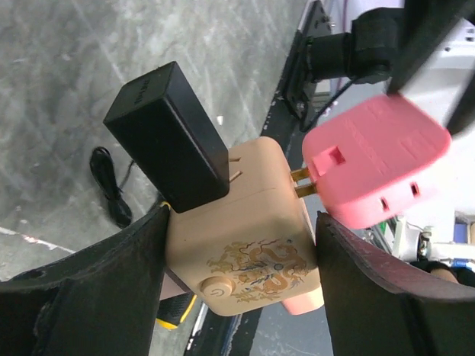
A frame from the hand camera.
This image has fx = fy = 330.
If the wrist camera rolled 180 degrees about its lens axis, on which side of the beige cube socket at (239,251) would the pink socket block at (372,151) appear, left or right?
Left
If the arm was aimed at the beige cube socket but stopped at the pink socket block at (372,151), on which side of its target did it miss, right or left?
Right
